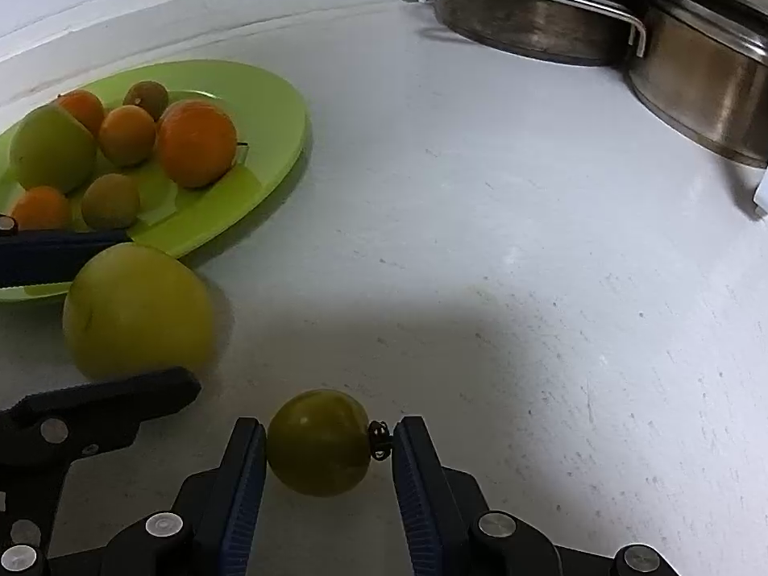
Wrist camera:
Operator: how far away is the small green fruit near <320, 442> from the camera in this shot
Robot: 11.5 cm
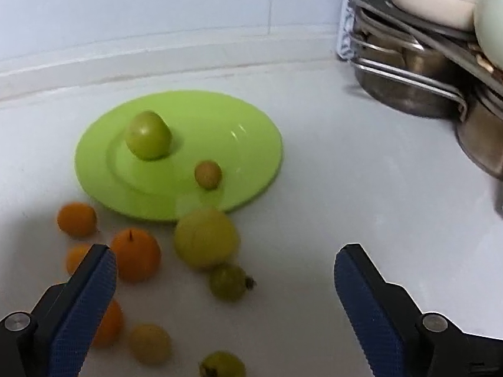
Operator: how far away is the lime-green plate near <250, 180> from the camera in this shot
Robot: 34.2 cm
